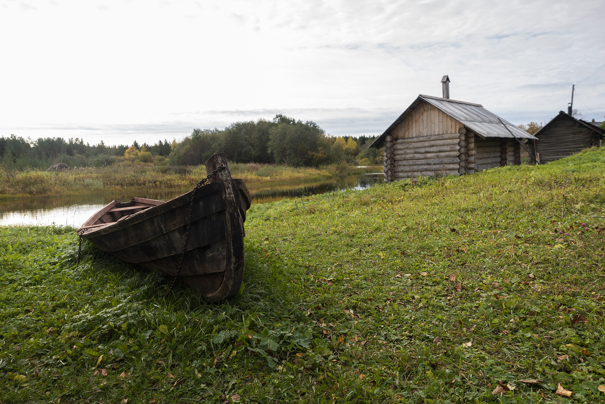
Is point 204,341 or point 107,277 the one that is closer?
point 204,341

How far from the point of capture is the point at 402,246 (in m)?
6.35

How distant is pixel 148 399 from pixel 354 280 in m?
3.19

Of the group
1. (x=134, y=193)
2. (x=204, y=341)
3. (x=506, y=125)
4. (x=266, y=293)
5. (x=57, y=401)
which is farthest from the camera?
(x=134, y=193)

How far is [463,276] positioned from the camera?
4801mm

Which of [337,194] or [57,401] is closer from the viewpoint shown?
[57,401]

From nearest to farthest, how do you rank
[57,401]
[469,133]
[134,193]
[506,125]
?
[57,401], [469,133], [506,125], [134,193]

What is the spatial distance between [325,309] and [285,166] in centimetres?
3672

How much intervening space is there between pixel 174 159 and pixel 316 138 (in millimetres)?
20676

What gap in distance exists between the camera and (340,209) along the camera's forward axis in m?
10.9

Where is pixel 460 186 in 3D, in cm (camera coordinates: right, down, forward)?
(541, -52, 1098)

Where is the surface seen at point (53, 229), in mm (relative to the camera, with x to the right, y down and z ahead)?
(-7399, 809, 9523)

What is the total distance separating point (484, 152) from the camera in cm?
1529

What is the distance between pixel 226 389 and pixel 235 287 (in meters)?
1.15

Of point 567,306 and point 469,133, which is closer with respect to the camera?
point 567,306

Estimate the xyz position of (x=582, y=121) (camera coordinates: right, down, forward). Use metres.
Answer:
(21.89, -6.28, 25.12)

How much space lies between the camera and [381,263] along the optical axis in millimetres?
5629

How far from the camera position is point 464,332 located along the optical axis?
139 inches

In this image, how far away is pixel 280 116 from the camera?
52188 millimetres

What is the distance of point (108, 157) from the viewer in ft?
192

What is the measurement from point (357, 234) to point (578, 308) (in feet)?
14.2

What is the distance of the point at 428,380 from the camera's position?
9.57ft

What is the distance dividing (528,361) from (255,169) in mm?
35131
